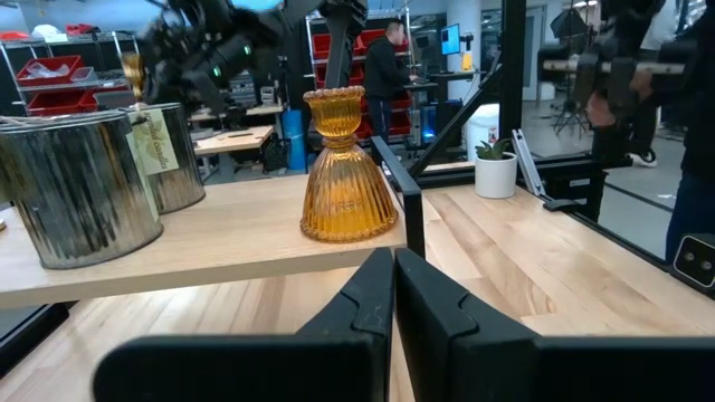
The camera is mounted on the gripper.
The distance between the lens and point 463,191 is 750 mm.
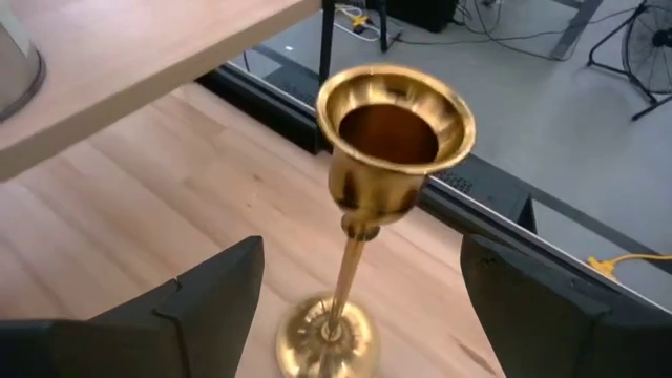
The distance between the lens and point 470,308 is 243 mm.
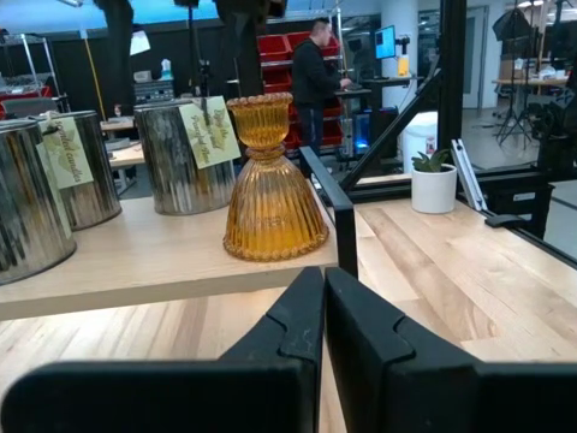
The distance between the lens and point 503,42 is 3583 mm.
